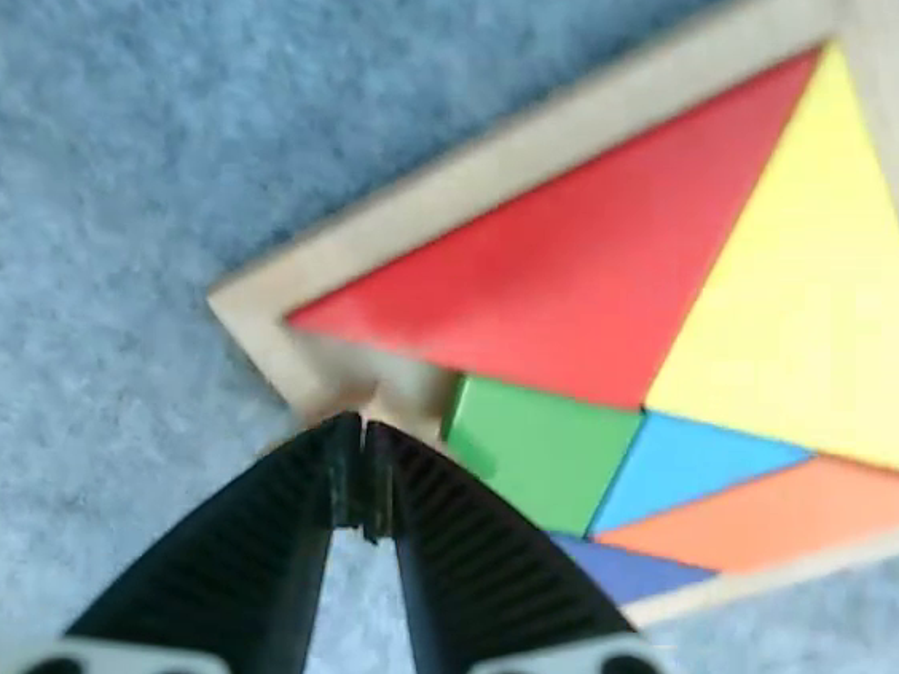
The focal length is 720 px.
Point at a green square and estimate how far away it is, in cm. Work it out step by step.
Position in the image: (544, 448)
Endpoints: (449, 439), (612, 475)
Apparent size = sqrt((612 - 449)^2 + (475 - 439)^2) = 167 px
Actual size: about 3.3 cm
Depth = focal length * actual size / apparent size = 720 * 3.3 / 167 = 14.2 cm
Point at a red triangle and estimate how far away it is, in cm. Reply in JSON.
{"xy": [565, 292], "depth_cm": 12.5}
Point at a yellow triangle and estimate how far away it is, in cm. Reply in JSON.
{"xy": [788, 349], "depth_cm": 12.7}
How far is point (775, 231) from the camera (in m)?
0.116
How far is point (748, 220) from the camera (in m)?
0.116
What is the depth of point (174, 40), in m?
0.118
